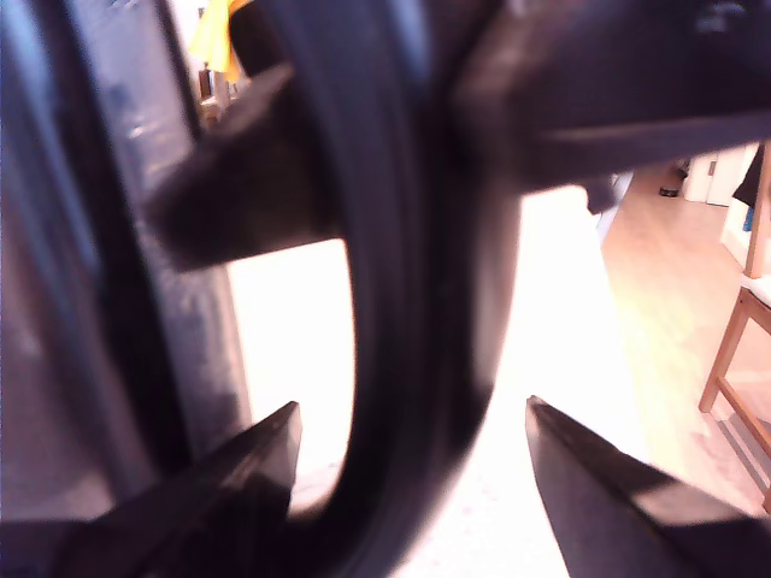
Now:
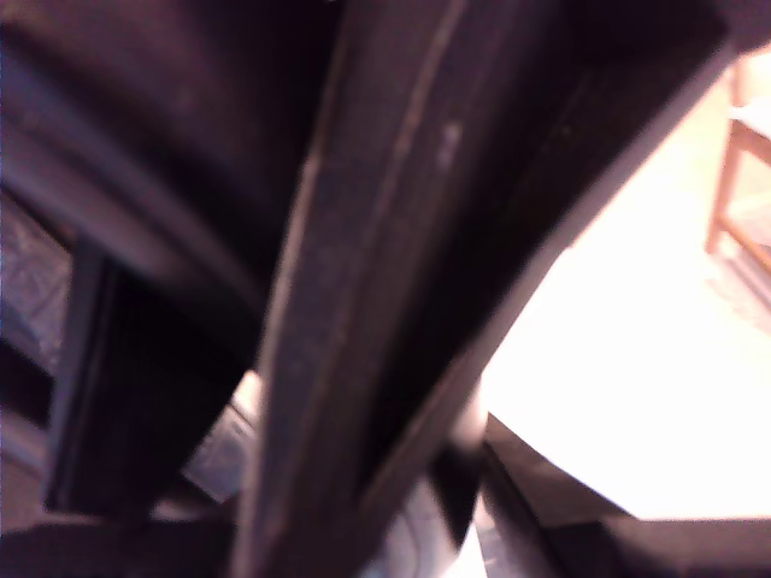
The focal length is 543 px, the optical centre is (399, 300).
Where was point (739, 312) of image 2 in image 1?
[721, 471]
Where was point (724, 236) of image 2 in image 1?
[719, 398]
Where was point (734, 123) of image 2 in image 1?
[745, 291]
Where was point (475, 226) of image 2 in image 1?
out of view
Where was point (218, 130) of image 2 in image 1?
out of view
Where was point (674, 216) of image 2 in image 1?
[673, 369]
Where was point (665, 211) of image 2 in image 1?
[666, 362]
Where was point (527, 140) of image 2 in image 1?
out of view
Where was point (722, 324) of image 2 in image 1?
[703, 478]
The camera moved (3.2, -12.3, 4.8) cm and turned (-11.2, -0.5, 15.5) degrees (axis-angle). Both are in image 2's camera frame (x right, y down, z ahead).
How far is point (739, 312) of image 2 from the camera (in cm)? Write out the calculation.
Same point in image 1: (721, 471)
Lens distortion: small
Without the rotation = (721, 471) rotated by (11.2, 0.5, -15.5) degrees = (738, 272)
Parallax in y = 272 - 312 = -40 px
Pixels from centre = 272 - 300 = -28 px
Depth = (focal length · move down - pixels from centre · move ahead) / parallax = (543 · (-12.3) - (-28) · 4.8) / (-40) = (-6678.9 - (-134.4)) / (-40) = -6544.5 / (-40) = 163.6 cm
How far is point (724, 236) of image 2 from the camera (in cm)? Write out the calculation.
Same point in image 1: (719, 398)
Lens distortion: small
Without the rotation = (719, 398) rotated by (11.2, 0.5, -15.5) degrees = (726, 203)
Parallax in y = 203 - 236 = -33 px
Pixels from centre = 203 - 300 = -97 px
Depth = (focal length · move down - pixels from centre · move ahead) / parallax = (543 · (-12.3) - (-97) · 4.8) / (-33) = (-6678.9 - (-465.6)) / (-33) = -6213.3 / (-33) = 188.3 cm
